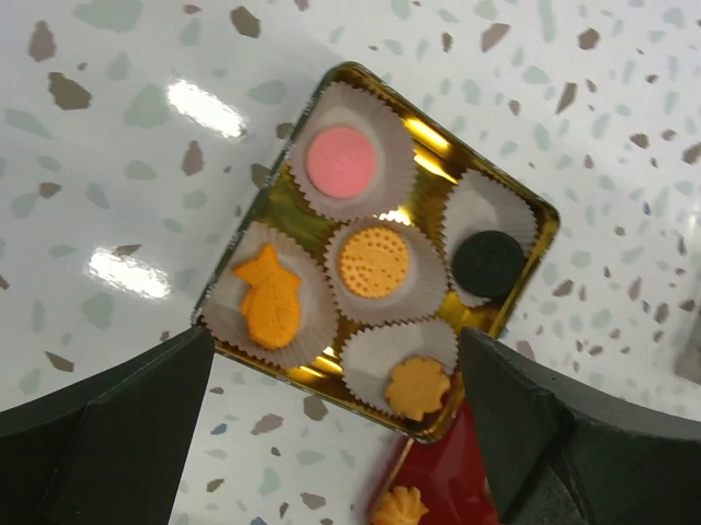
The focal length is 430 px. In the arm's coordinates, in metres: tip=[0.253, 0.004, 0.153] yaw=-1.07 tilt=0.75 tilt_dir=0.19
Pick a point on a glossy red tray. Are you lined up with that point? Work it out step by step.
Glossy red tray: at (446, 469)
Spot straight below the gripper: (289, 281)
Error right in the picture ~ 0.124 m
Error up in the picture ~ -0.160 m
Picture right, in the arm's axes = (cos(yaw), sin(yaw)) = (cos(-1.07), sin(-1.07)) = (0.480, -0.877)
Picture up, in the arm's axes = (-sin(yaw), cos(yaw)) = (0.877, 0.480)
Move = error right * picture right + error up * picture up = 0.124 * (0.480, -0.877) + (-0.160) * (0.877, 0.480) = (-0.081, -0.186) m
New position = tip + move = (0.253, 0.004) + (-0.081, -0.186) = (0.172, -0.182) m
Length of the move = sqrt((-0.081)**2 + (-0.186)**2) = 0.203 m
Lined up (within 0.02 m)? 0.203 >= 0.02, so no
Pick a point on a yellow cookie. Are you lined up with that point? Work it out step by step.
Yellow cookie: at (374, 259)
Spot straight below the gripper: (289, 281)
Error right in the picture ~ 0.055 m
Error up in the picture ~ 0.012 m
Picture right, in the arm's axes = (cos(yaw), sin(yaw)) = (cos(-1.07), sin(-1.07)) = (0.480, -0.877)
Picture up, in the arm's axes = (-sin(yaw), cos(yaw)) = (0.877, 0.480)
Move = error right * picture right + error up * picture up = 0.055 * (0.480, -0.877) + 0.012 * (0.877, 0.480) = (0.037, -0.042) m
New position = tip + move = (0.253, 0.004) + (0.037, -0.042) = (0.290, -0.038) m
Length of the move = sqrt(0.037**2 + (-0.042)**2) = 0.056 m
Lined up (within 0.02 m)? 0.056 >= 0.02, so no
